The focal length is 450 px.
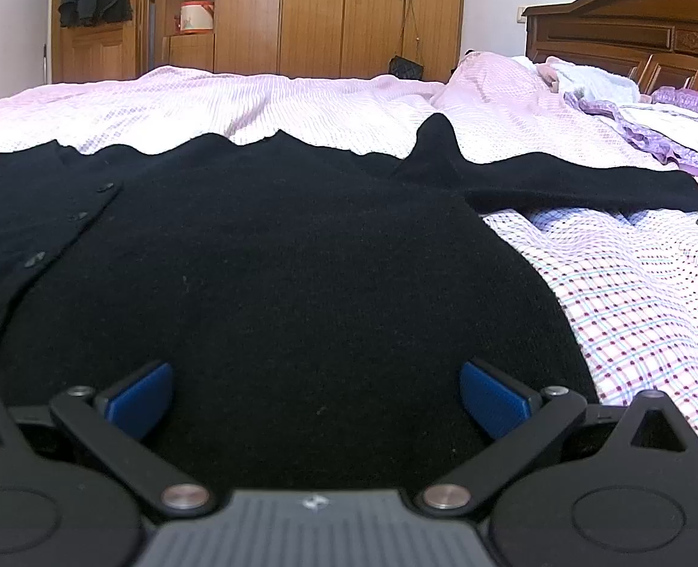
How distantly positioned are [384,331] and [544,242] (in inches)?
5.66

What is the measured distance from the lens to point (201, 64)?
272.6 centimetres

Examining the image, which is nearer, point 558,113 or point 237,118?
point 237,118

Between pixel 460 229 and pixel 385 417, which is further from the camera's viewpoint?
pixel 460 229

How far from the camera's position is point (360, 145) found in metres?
0.48

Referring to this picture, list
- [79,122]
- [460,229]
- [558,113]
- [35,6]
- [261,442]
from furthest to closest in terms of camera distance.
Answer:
[35,6], [558,113], [79,122], [460,229], [261,442]

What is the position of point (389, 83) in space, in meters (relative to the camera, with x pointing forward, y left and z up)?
(1.506, -0.153, 0.717)

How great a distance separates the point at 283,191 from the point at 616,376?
229mm

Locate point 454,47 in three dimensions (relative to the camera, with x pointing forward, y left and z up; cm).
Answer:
(278.2, -76.1, 163.3)

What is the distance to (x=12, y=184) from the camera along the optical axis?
0.973 feet

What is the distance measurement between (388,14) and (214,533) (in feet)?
10.42

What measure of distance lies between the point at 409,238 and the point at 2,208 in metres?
0.28

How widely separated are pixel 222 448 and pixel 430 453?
0.196 feet

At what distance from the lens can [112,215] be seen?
0.24 metres

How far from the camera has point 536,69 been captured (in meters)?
1.29

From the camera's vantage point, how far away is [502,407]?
108 millimetres

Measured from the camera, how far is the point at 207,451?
118 mm

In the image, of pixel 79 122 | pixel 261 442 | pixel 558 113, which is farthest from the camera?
pixel 558 113

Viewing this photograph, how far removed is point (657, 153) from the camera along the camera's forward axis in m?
0.69

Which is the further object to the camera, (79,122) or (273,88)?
(273,88)

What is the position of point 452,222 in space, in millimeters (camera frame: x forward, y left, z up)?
(251, -59, 34)

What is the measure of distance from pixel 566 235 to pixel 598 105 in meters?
0.81

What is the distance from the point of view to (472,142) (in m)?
0.50
